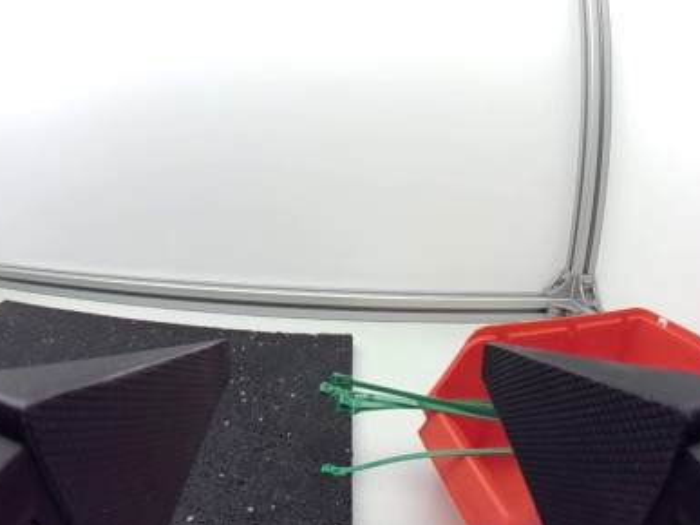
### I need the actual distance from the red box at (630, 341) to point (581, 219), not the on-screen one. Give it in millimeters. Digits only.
323

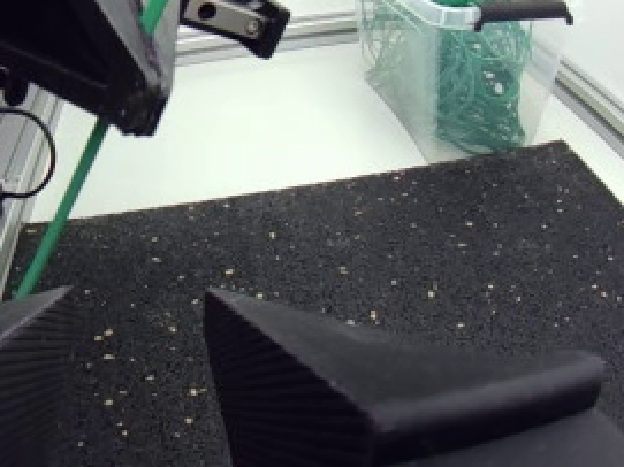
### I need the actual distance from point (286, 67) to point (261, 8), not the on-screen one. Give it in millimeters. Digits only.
563

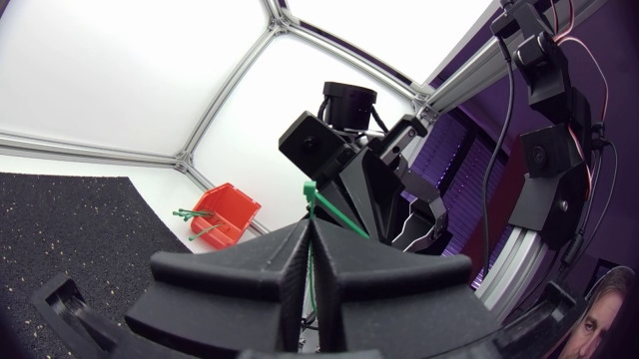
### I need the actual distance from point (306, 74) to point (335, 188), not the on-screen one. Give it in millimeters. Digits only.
778

